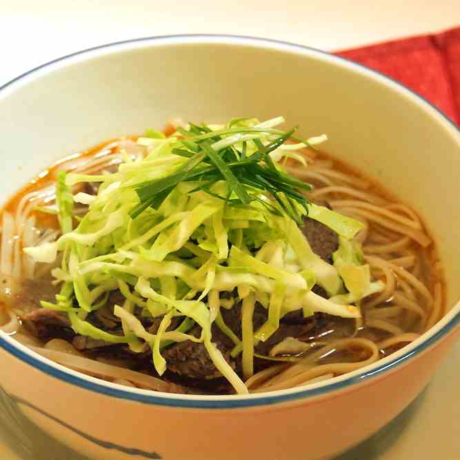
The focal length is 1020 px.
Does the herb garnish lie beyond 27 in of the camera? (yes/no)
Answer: No
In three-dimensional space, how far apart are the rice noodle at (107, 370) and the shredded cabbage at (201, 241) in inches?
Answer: The distance separating the rice noodle at (107, 370) and the shredded cabbage at (201, 241) is roughly 2.0 in.
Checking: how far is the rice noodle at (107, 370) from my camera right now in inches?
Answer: The depth of the rice noodle at (107, 370) is 12.5 in.
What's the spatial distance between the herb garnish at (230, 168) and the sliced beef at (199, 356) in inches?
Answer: The distance from the herb garnish at (230, 168) to the sliced beef at (199, 356) is 2.3 in.
